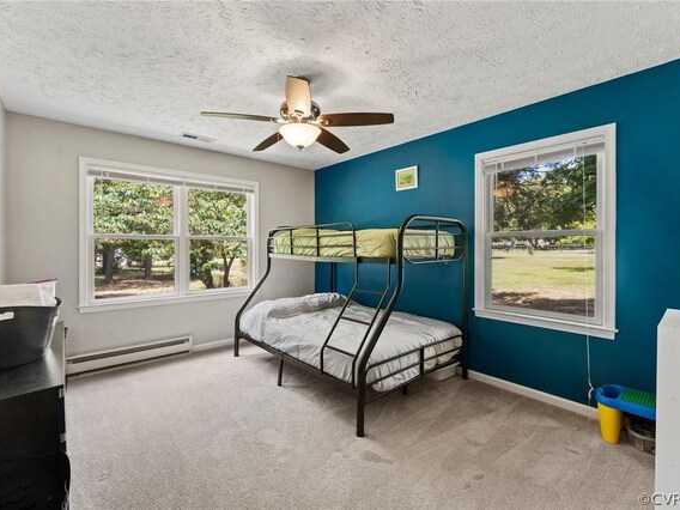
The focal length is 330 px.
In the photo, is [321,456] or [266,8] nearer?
[266,8]

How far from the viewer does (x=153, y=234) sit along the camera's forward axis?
353 cm

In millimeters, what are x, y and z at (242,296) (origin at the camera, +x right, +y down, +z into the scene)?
(-1244, 525, 4164)

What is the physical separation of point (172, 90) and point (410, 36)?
172 centimetres

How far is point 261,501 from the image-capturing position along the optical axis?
1615mm

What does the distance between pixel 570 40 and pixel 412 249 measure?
61.2 inches

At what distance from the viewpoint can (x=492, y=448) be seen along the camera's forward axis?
2.06 m

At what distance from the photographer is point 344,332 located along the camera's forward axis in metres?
2.89

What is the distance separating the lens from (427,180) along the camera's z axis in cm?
350

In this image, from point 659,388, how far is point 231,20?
2.56m

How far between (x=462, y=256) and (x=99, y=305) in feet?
11.5

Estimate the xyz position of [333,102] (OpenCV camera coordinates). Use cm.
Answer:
(-6, -121, 261)

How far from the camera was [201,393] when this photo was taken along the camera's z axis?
2.74 meters

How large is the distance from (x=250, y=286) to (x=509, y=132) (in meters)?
3.31

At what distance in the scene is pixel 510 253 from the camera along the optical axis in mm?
2963

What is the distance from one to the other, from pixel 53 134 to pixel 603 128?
4.50 meters

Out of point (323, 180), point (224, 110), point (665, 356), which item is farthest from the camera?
point (323, 180)

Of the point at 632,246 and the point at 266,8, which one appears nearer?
the point at 266,8

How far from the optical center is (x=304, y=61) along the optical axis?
2.03 meters

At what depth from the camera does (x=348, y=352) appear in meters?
2.39

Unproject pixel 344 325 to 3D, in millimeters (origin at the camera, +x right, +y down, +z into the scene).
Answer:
(36, 661, 3113)

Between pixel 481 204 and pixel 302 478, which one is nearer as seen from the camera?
pixel 302 478

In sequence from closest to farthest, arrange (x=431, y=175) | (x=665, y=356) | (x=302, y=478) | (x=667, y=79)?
(x=665, y=356), (x=302, y=478), (x=667, y=79), (x=431, y=175)
